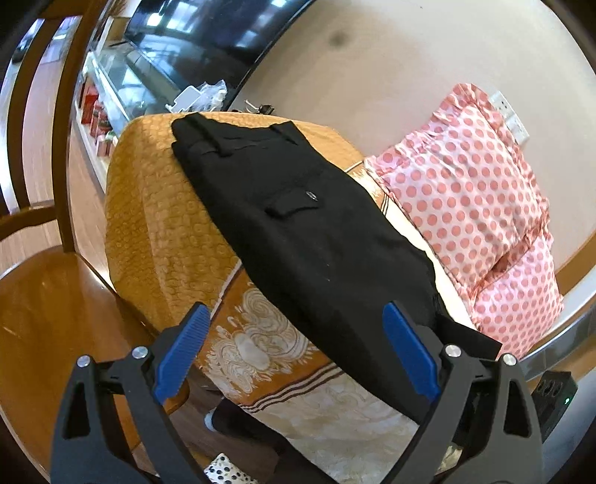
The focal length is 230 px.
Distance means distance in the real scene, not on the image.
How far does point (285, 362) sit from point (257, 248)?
10.0cm

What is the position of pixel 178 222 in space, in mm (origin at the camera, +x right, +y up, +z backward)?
(-91, 17, -161)

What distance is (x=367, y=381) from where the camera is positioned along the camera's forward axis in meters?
0.135

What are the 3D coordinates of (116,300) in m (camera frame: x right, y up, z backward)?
(-0.340, -0.107, -0.325)

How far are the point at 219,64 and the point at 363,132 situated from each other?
0.516 meters

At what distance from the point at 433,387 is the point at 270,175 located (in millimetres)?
169

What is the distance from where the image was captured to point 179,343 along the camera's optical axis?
74mm

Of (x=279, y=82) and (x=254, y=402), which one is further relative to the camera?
(x=279, y=82)

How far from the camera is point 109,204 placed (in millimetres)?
199

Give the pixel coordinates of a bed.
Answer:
[161,207]

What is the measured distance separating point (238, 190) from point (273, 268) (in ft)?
0.180

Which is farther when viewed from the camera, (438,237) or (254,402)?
(438,237)

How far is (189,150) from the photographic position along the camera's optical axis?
0.133 meters

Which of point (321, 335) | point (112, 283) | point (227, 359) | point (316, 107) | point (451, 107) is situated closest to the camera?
point (321, 335)

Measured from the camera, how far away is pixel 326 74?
1.903 feet

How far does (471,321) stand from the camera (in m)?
0.483

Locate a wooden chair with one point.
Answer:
(40, 297)

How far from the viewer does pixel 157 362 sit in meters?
0.061

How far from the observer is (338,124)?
2.089 ft
